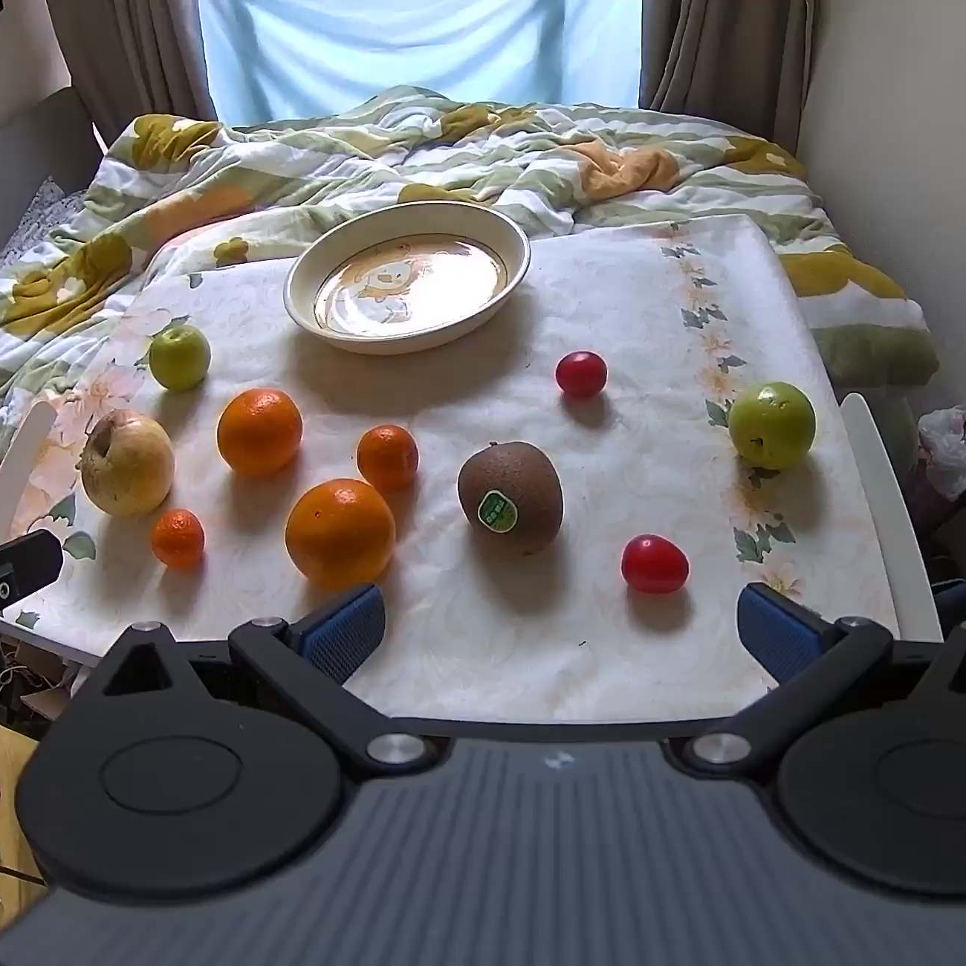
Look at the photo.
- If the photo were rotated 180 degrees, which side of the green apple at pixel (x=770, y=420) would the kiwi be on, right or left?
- Right
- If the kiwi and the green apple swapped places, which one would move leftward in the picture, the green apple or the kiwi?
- The green apple
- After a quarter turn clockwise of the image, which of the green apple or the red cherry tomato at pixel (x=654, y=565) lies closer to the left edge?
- The red cherry tomato
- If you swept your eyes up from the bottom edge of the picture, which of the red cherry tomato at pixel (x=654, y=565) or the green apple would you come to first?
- The red cherry tomato
